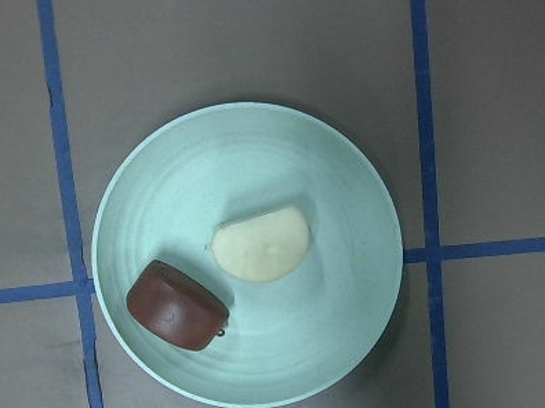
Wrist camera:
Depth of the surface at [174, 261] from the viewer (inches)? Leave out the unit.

17.1

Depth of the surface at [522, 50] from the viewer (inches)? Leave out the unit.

16.6

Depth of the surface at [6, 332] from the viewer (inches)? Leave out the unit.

17.4

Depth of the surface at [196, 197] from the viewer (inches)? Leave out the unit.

16.9

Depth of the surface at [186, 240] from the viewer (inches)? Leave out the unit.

17.1

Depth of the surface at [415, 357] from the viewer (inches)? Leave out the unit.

17.4

